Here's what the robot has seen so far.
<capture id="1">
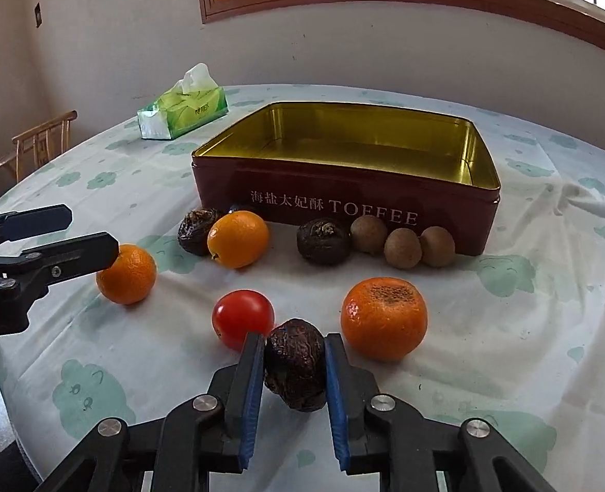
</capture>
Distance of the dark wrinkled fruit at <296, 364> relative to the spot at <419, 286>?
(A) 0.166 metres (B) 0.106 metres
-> B
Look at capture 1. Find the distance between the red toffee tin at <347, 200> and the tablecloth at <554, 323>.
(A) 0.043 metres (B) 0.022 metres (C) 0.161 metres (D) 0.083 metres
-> C
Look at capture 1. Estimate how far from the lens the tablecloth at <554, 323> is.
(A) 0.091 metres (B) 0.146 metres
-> B
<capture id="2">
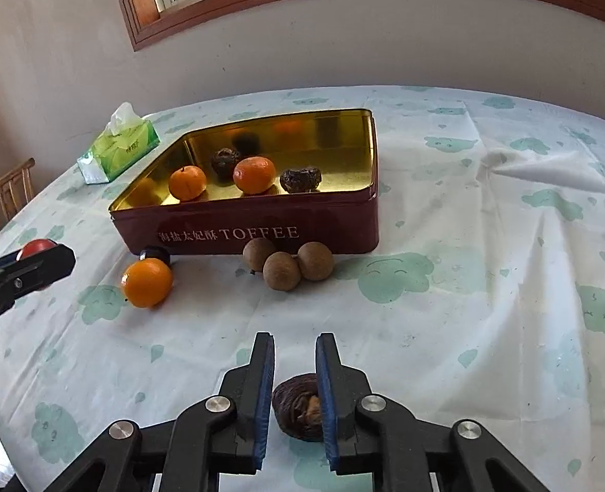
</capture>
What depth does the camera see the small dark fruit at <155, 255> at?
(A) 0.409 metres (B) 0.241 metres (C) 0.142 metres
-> B
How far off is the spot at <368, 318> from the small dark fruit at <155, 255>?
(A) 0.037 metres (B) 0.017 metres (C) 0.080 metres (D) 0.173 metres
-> D
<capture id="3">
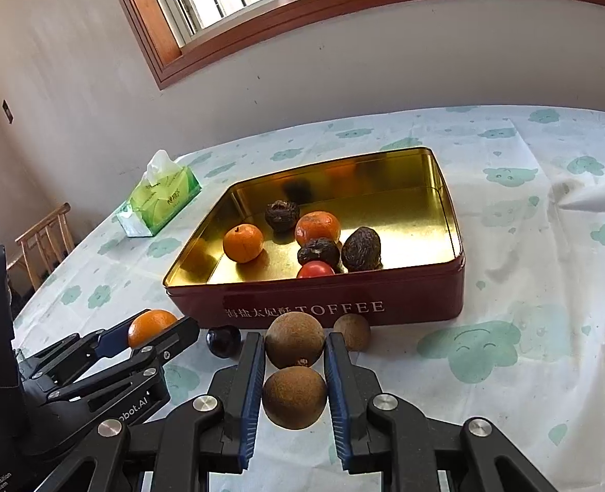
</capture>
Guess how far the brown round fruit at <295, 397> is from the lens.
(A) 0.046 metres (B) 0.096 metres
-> B
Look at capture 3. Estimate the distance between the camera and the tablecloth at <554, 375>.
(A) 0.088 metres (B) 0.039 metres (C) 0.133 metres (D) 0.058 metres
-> C
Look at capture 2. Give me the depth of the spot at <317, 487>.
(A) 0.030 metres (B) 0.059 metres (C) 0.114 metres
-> C
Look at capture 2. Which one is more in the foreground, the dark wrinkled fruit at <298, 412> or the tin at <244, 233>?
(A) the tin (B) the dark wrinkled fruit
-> B
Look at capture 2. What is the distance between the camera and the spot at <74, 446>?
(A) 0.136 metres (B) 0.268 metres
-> A
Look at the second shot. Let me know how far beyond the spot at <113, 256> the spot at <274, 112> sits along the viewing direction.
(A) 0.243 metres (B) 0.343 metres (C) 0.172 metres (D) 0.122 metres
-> A
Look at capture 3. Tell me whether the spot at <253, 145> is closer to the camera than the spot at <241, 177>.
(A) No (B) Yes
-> A
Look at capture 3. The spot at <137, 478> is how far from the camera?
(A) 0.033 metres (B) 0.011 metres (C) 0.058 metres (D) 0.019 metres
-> C
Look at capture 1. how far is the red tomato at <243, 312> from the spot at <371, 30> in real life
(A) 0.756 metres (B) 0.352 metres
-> A
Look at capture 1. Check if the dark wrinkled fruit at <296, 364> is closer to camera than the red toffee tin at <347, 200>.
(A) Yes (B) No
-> A
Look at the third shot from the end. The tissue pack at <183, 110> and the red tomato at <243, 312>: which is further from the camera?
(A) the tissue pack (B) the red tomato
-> A
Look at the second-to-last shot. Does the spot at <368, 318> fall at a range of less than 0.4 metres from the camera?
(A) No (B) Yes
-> B
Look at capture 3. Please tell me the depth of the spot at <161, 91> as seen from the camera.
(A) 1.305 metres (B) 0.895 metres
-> B
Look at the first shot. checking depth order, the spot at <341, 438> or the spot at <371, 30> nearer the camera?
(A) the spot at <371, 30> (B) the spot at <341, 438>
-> B
